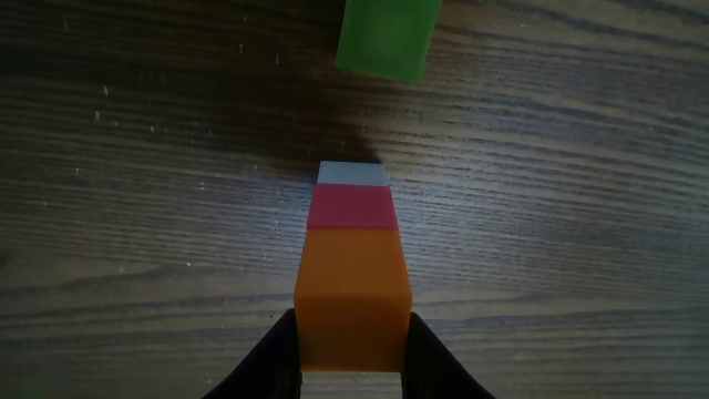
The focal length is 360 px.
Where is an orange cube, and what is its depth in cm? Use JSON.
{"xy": [349, 294], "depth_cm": 7.9}
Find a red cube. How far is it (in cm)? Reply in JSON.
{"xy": [351, 207], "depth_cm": 11.0}
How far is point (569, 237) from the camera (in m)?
0.16
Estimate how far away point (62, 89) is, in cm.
13.1
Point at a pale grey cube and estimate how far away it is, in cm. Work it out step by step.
Pixel: (353, 173)
Edges: (319, 172), (386, 175)
Span in pixels = √((386 - 319)² + (175 - 172)²) = 67 px
Physical span ≈ 2.5 cm
Distance = focal length × physical span / span in pixels = 360 × 2.5 / 67 = 13.4 cm
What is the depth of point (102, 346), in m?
0.19
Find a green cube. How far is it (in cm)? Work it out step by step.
Pixel: (387, 36)
Edges: (341, 26), (430, 42)
Span in pixels = √((430 - 341)² + (42 - 26)²) = 90 px
Physical span ≈ 2.5 cm
Distance = focal length × physical span / span in pixels = 360 × 2.5 / 90 = 10.0 cm
